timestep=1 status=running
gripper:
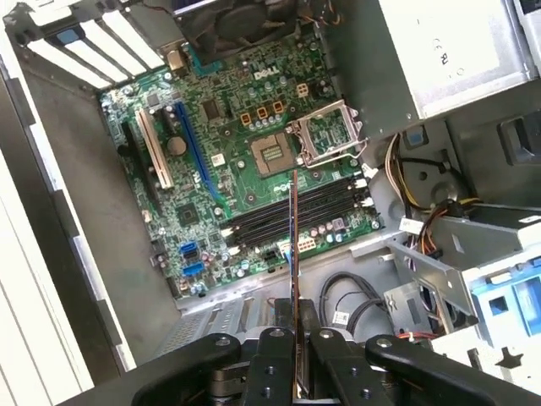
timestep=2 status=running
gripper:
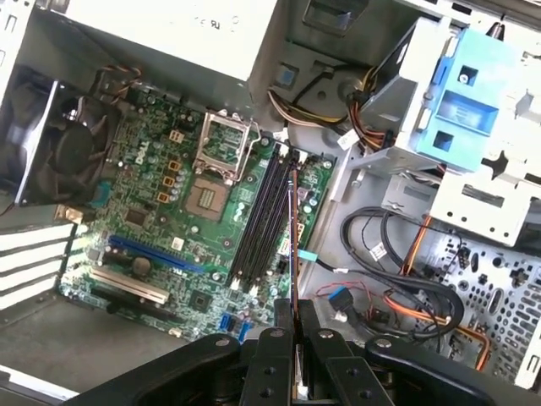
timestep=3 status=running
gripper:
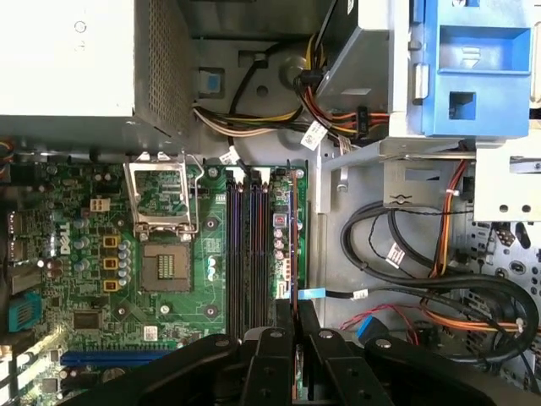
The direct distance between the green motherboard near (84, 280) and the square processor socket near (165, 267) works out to 7 cm.
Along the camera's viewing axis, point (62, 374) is 28 cm out.
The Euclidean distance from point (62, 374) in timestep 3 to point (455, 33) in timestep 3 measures 36 cm.
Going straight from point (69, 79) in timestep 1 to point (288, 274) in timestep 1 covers 30 cm.
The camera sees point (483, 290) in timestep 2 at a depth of 29 cm.
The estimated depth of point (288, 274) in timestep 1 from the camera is 38 cm.
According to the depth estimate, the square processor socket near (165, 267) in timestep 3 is 28 cm from the camera.
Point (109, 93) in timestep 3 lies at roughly 14 cm from the camera.
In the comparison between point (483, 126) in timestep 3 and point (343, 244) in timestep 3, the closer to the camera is point (483, 126) in timestep 3.
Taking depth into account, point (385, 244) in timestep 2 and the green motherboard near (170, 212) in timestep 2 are 23 cm apart.
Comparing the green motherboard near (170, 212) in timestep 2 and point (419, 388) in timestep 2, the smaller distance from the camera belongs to point (419, 388) in timestep 2.
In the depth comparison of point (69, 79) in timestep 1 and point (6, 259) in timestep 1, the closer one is point (69, 79) in timestep 1.
